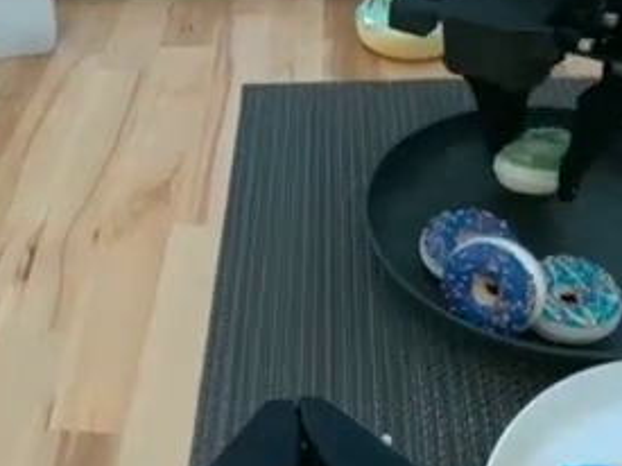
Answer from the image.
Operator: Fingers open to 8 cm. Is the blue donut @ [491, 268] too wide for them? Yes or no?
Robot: No.
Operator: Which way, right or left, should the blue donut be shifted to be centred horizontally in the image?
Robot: left
